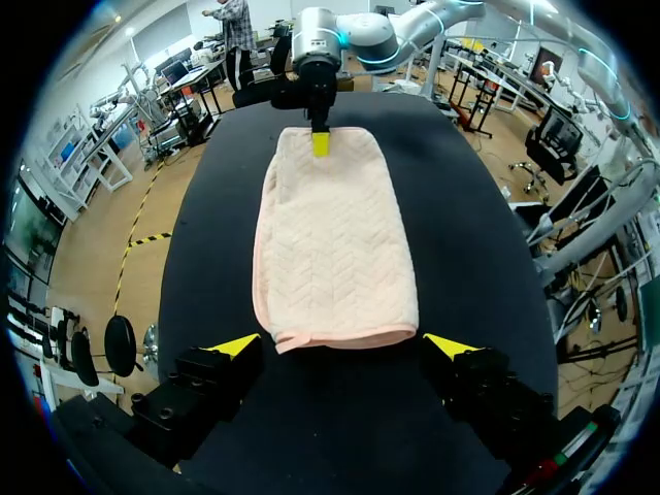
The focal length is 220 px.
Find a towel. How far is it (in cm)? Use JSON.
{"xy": [336, 249], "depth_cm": 26.5}
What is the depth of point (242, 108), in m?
0.523
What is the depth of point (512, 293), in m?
0.264
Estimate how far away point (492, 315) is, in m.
0.252
